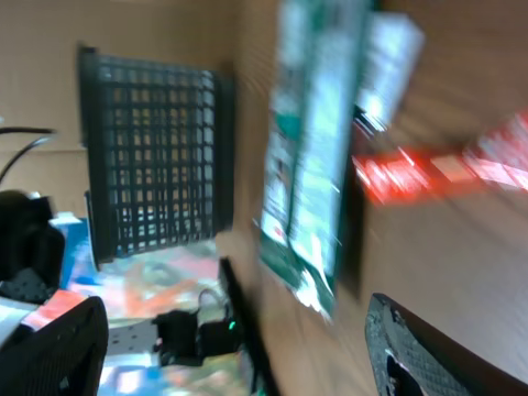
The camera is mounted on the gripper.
**From the wrist camera, does the packet located at 525,157 show up left or right of the gripper?**
right

**How far ahead, along the approach direction, is the packet located at 525,157 from the gripper fingers?**
approx. 6.9 cm

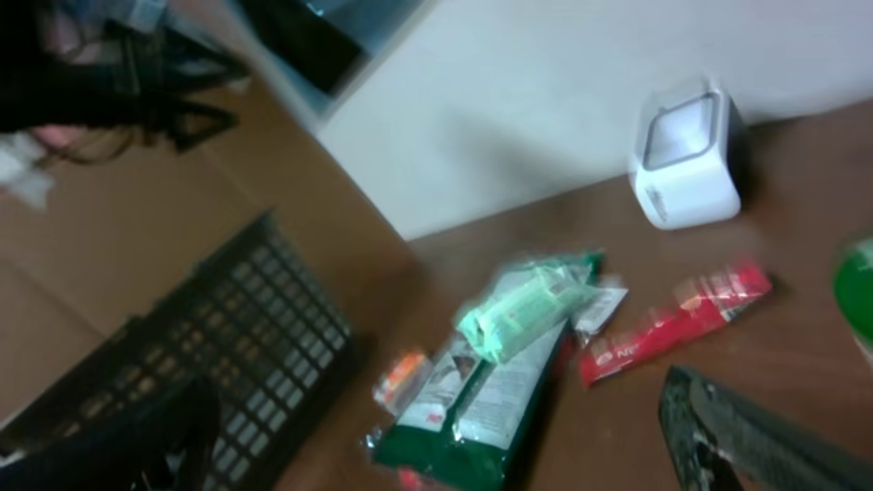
**From the wrist camera, does the packet located at 716,295 show up left or right of the gripper?**
right

**How far ahead, along the approach direction, is the packet located at 716,295 from the gripper fingers?**
approx. 22.0 cm

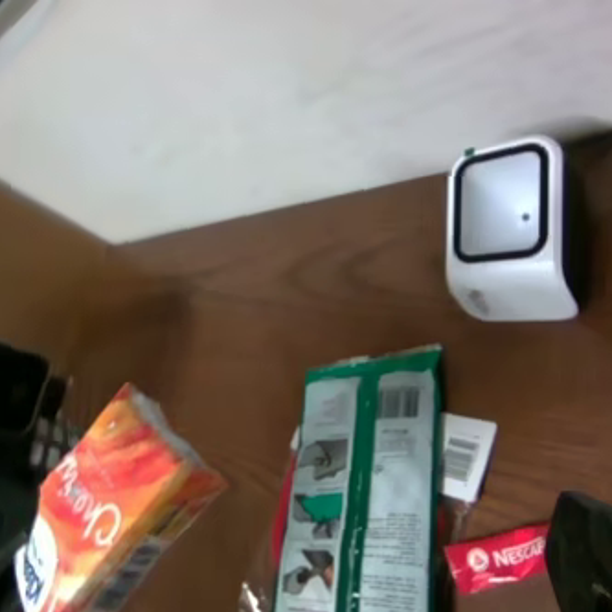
**From the wrist camera, does the orange packet located at 129,487 show up left or right of the gripper?**
left

**How far ahead, along the approach direction, is the red foil packet located at 493,561 from the gripper fingers?**
approx. 23.7 cm

